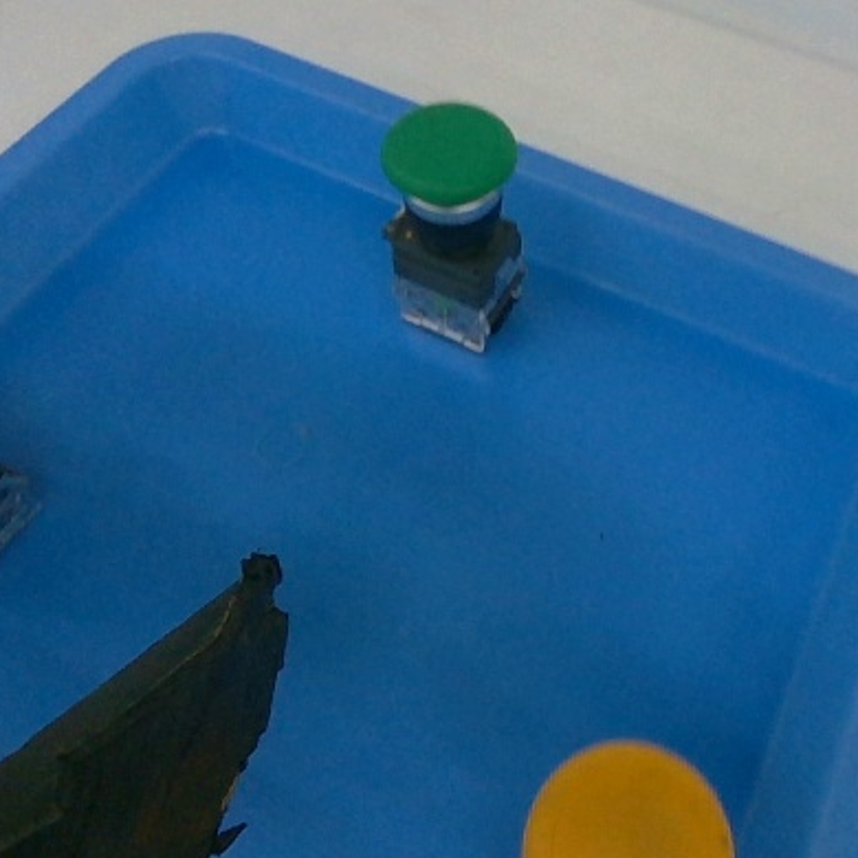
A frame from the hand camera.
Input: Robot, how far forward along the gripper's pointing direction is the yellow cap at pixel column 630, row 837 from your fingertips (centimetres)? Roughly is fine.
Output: Around 2 centimeters
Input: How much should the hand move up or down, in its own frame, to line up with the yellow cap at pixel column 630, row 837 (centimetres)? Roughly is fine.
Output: 7 centimeters down
